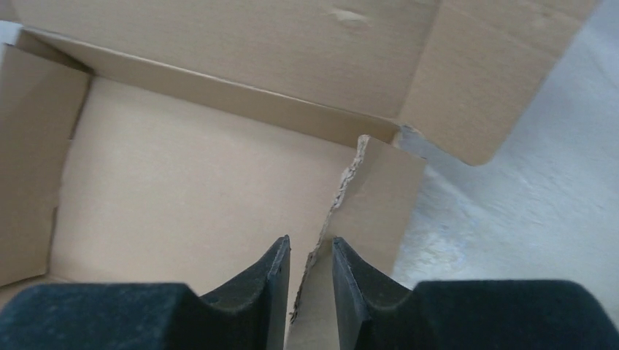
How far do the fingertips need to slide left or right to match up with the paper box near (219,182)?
Maybe 77 millimetres to the left.
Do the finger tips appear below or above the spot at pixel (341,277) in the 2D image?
The finger tips appear above the spot at pixel (341,277) in the 2D image.
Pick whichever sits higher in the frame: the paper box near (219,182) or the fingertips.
In the frame, the paper box near (219,182) appears higher than the fingertips.
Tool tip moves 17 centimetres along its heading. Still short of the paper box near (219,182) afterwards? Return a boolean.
False
